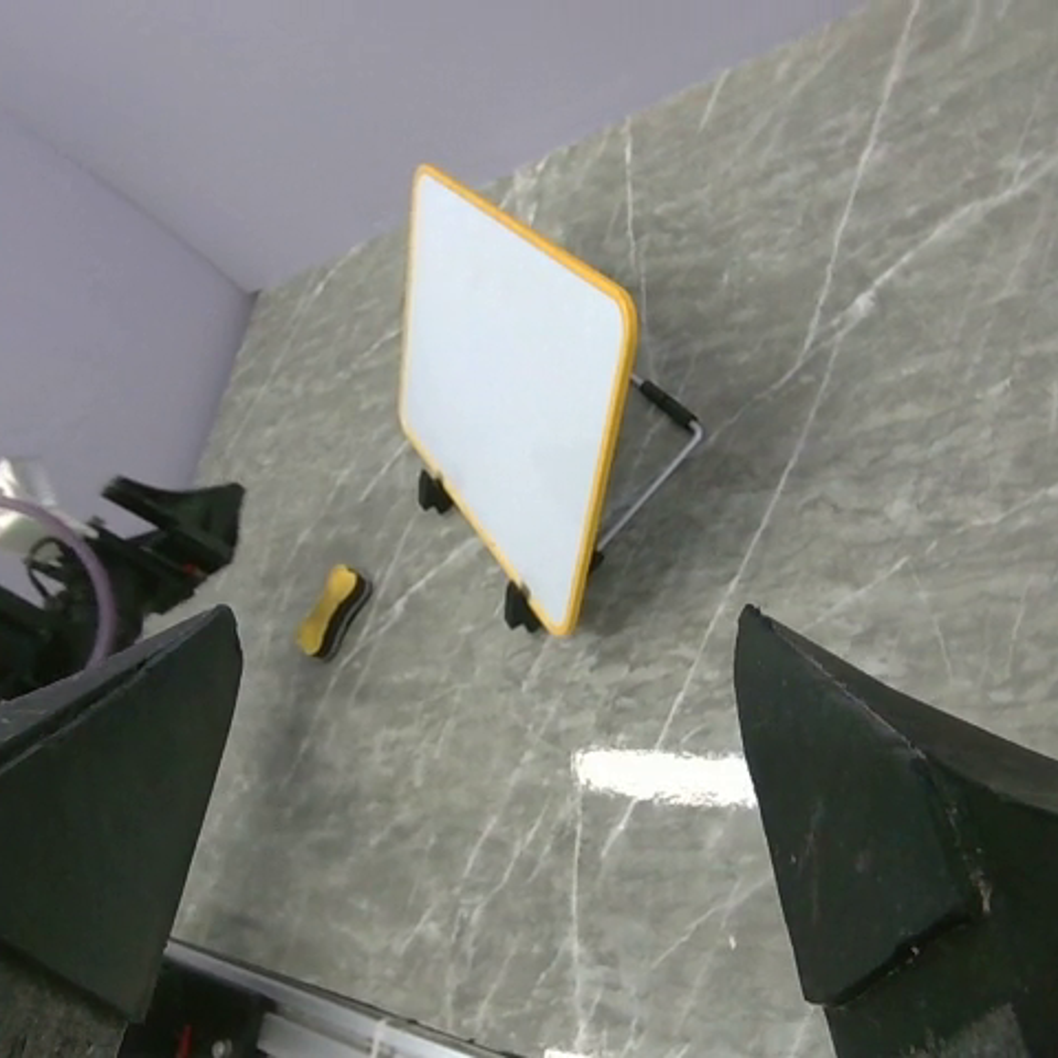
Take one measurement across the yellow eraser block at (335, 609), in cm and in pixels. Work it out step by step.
Actual size ≈ 7.2 cm
Edges: (311, 653), (356, 572)
Size in pixels = sqrt((356 - 311)^2 + (653 - 572)^2) = 93 px
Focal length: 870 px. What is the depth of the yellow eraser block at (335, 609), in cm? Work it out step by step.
Depth = focal length * actual size / size in pixels = 870 * 7.2 / 93 = 67.4 cm
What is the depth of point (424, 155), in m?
0.833
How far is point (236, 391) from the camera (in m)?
0.999
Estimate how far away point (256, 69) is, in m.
0.781
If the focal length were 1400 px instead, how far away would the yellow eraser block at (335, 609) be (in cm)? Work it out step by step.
Depth = focal length * actual size / size in pixels = 1400 * 7.2 / 93 = 108.4 cm
